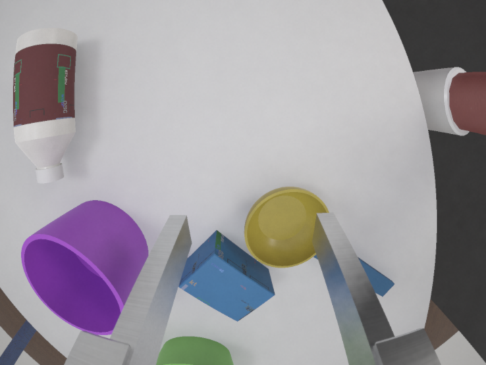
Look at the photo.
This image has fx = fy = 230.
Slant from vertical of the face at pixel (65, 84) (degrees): 3
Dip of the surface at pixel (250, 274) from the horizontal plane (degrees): 89
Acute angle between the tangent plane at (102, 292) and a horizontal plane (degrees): 87
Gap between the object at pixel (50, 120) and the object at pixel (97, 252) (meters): 0.033
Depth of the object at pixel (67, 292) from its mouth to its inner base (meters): 0.080
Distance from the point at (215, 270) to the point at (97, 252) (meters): 0.102
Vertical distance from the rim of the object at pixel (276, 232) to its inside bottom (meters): 0.028
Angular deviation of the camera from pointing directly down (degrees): 17
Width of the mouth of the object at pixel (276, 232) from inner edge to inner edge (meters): 0.077
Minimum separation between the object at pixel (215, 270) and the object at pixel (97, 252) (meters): 0.040
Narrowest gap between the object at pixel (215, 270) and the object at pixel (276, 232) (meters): 0.014
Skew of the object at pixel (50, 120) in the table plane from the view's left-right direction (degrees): 89
